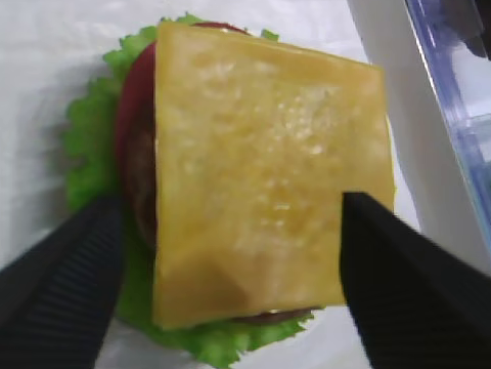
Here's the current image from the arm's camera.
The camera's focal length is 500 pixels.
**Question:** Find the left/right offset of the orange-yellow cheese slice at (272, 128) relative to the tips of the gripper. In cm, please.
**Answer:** Right: 1.3 cm

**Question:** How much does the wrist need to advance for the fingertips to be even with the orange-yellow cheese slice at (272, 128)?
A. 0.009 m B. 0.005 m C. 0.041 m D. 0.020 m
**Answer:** C.

